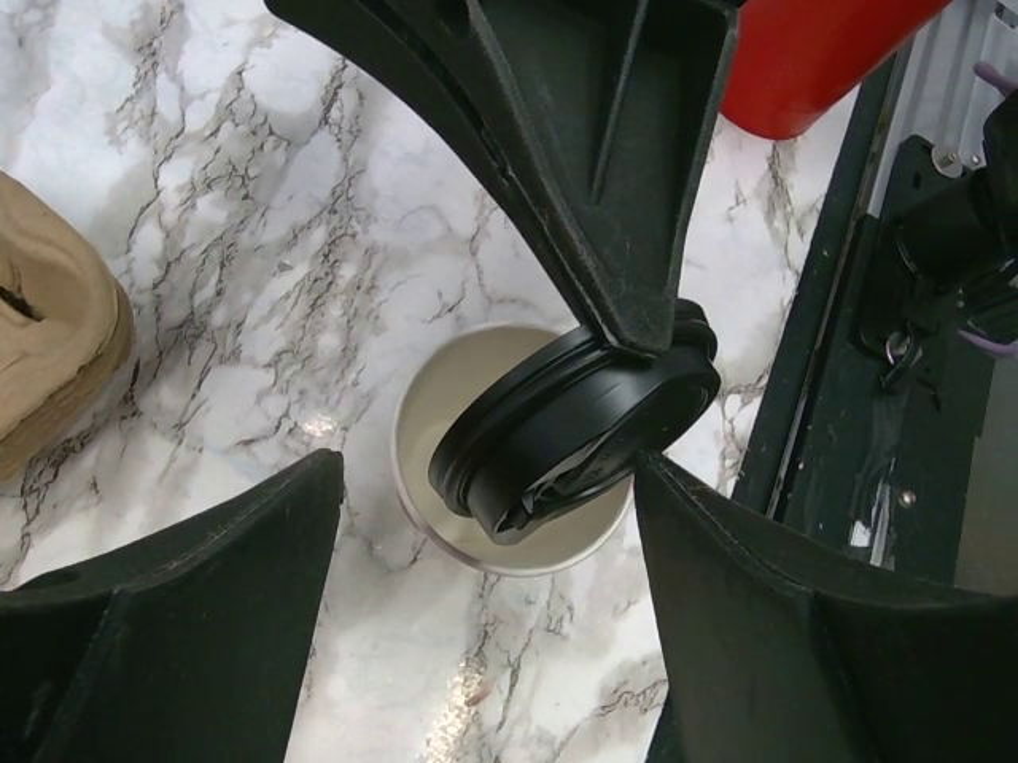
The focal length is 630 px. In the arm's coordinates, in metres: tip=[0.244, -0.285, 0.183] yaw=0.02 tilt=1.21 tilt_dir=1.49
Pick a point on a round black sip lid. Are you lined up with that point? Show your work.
Round black sip lid: at (560, 429)
Where the gripper would land if lowered straight down: (486, 467)
Error right in the image ≈ 0.013 m
Error up in the image ≈ 0.007 m
Image right, in the arm's axes = (cos(yaw), sin(yaw)) = (cos(0.02), sin(0.02)) = (1.000, 0.020)
Image up, in the arm's axes = (-sin(yaw), cos(yaw)) = (-0.020, 1.000)
Move = error right × image right + error up × image up = 0.013 × (1.000, 0.020) + 0.007 × (-0.020, 1.000) = (0.013, 0.007) m
Target = tip + move = (0.244, -0.285) + (0.013, 0.007) = (0.257, -0.278) m
Distance to move = √(0.013² + 0.007²) = 0.015 m
Lined up (within 0.02 m)? 0.015 < 0.02, so yes
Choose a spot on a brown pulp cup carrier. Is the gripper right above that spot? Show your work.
Brown pulp cup carrier: at (66, 310)
Where the gripper would land if lowered straight down: (486, 467)
Error right in the image ≈ -0.146 m
Error up in the image ≈ 0.080 m
Image right, in the arm's axes = (cos(yaw), sin(yaw)) = (cos(0.02), sin(0.02)) = (1.000, 0.020)
Image up, in the arm's axes = (-sin(yaw), cos(yaw)) = (-0.020, 1.000)
Move = error right × image right + error up × image up = -0.146 × (1.000, 0.020) + 0.080 × (-0.020, 1.000) = (-0.148, 0.077) m
Target = tip + move = (0.244, -0.285) + (-0.148, 0.077) = (0.096, -0.208) m
Distance to move = √((-0.148)² + 0.077²) = 0.167 m
Lined up (within 0.02 m)? 0.167 ≥ 0.02, so no
